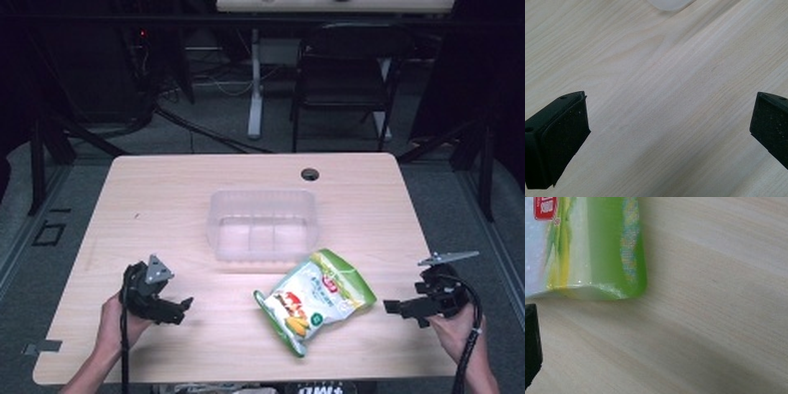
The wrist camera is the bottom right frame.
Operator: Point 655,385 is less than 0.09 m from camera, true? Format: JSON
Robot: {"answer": false}
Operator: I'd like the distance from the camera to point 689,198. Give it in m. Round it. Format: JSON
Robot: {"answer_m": 0.18}
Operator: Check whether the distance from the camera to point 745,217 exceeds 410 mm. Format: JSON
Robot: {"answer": false}
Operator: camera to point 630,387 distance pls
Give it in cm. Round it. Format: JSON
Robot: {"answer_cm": 15}
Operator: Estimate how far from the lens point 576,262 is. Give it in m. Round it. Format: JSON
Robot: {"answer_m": 0.15}
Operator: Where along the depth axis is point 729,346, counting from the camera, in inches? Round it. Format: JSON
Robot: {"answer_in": 6}
